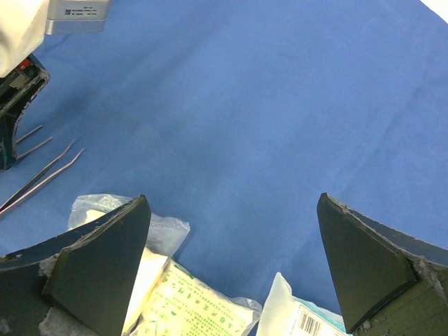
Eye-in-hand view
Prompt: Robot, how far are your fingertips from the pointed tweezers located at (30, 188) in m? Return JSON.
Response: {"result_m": 0.205}

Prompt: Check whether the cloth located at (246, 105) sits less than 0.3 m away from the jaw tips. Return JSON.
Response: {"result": true}

